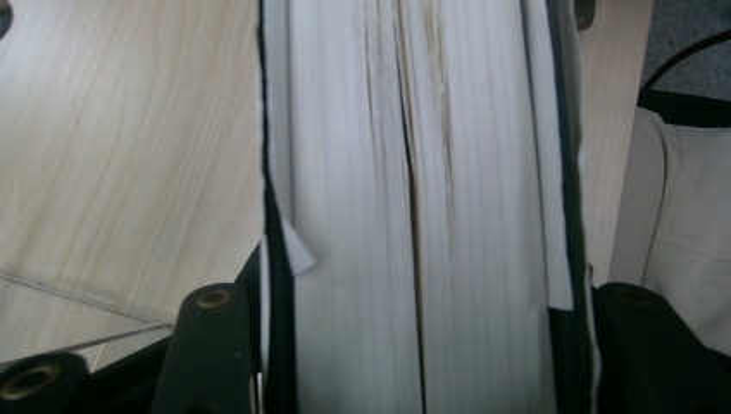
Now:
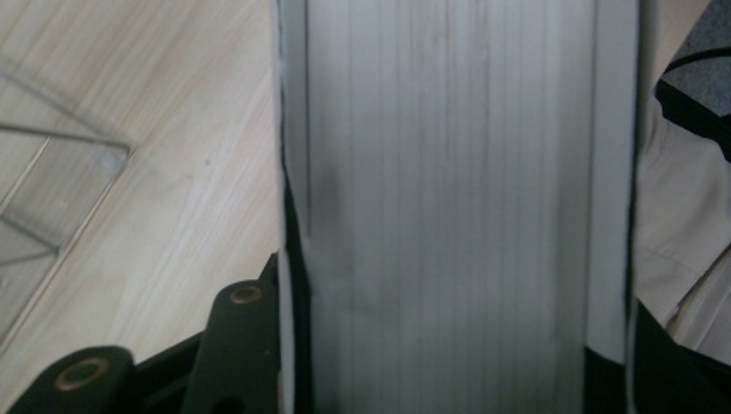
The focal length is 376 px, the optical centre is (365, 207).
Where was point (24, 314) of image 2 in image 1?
out of view
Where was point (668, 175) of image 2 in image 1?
[701, 177]
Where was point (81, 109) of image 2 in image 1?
[128, 303]
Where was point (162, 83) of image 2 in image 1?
[190, 259]
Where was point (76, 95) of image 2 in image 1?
[123, 292]
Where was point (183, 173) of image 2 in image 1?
hidden
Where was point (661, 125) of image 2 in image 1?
[668, 132]
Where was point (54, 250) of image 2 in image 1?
out of view
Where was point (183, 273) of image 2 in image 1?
out of view
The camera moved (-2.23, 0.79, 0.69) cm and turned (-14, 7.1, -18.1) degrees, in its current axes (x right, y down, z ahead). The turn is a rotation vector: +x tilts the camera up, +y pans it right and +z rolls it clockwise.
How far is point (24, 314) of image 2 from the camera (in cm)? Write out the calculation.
In image 1: out of view, so can't triangulate
Estimated depth: about 24.1 cm
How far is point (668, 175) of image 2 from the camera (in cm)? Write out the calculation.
In image 1: (701, 177)
Lens distortion: small
Without the rotation = (701, 177) rotated by (14, -7.1, 18.1) degrees = (637, 183)
Shift in x = 637 - 668 = -31 px
Pixels from centre = 637 - 365 = 272 px
Depth = (focal length * move right - pixels from centre * move ahead) / shift = (376 * (-2.23) - 272 * 0.69) / (-31) = (-838.48 - 187.68) / (-31) = -1026.16 / (-31) = 33.1 cm
